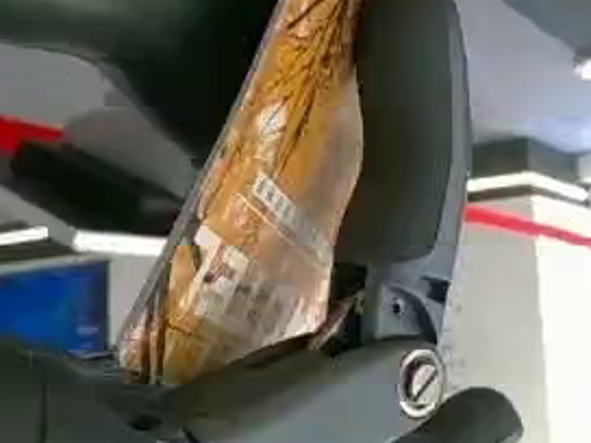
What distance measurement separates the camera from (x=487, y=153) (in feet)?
17.146

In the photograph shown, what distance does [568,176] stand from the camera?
215.61 inches

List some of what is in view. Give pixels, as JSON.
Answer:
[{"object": "orange printed card", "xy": [311, 87]}]

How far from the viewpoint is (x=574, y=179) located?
5529 millimetres

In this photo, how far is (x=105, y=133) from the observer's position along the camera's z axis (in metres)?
1.079

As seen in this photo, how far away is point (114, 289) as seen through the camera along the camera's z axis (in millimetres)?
5671
